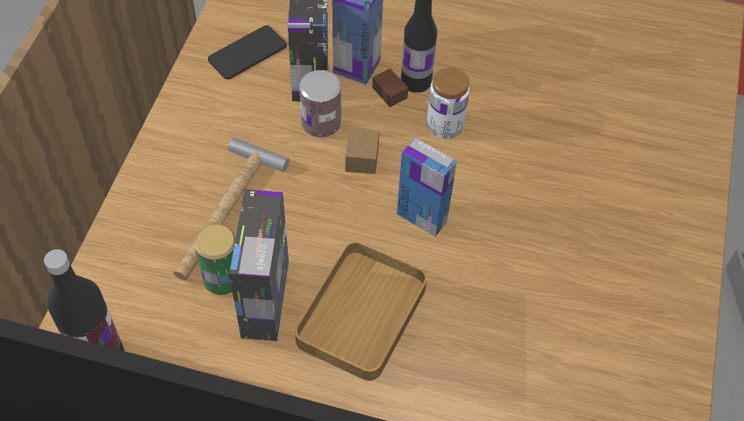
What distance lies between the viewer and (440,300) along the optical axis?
1.65 m

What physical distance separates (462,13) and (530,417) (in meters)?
0.87

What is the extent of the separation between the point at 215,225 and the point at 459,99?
0.49 m

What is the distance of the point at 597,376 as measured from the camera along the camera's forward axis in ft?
5.20

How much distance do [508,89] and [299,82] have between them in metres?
0.40

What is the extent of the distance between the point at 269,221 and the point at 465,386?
0.41m

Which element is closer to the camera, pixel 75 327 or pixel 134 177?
pixel 75 327

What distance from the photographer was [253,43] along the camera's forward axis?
1.95 metres

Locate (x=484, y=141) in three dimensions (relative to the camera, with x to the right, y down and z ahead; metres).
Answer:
(0.208, -0.127, 1.842)

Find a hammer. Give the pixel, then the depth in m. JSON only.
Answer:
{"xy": [234, 192], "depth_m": 1.735}

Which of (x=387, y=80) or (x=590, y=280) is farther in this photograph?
(x=387, y=80)

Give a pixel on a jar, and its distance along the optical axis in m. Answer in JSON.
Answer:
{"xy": [447, 103], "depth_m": 1.752}

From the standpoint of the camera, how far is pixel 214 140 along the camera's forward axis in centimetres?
182.8

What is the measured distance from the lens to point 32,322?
2.04 m

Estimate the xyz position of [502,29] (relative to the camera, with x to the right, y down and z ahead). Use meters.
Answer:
(0.262, -0.364, 2.003)

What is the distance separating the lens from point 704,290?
1677mm

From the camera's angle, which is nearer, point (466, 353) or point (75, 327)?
point (75, 327)

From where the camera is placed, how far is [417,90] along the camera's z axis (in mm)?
1899

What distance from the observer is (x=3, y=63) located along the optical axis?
3138 mm
